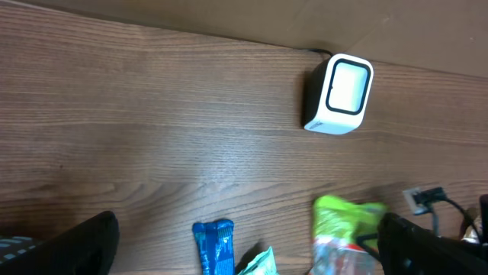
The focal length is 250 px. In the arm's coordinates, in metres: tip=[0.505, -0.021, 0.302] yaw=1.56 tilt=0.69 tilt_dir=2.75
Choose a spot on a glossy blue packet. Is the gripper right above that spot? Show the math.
Glossy blue packet: pixel (212, 233)
Going straight down, the gripper lands at: (186, 192)
Error right in the image ≈ 0.040 m
Error up in the image ≈ -0.060 m
Image right, in the arm's axes = (cos(yaw), sin(yaw)) = (cos(1.56), sin(1.56)) = (0.011, 1.000)
Image up, in the arm's axes = (-sin(yaw), cos(yaw)) = (-1.000, 0.011)
Move = error right × image right + error up × image up = 0.040 × (0.011, 1.000) + (-0.060) × (-1.000, 0.011) = (0.060, 0.039) m
Goal = tip + move = (0.505, -0.021) + (0.060, 0.039) = (0.565, 0.018) m
Distance to move = √(0.060² + 0.039²) = 0.072 m
Lined up (within 0.02 m)? 0.072 ≥ 0.02, so no
